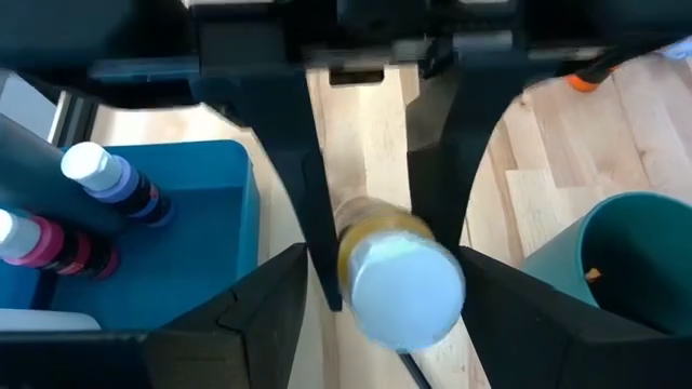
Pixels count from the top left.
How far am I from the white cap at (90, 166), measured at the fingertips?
213 millimeters
